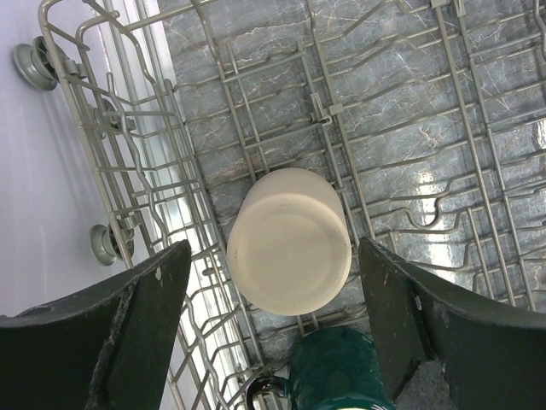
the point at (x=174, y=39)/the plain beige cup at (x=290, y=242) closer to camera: plain beige cup at (x=290, y=242)
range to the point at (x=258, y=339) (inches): 12
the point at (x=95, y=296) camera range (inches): 3
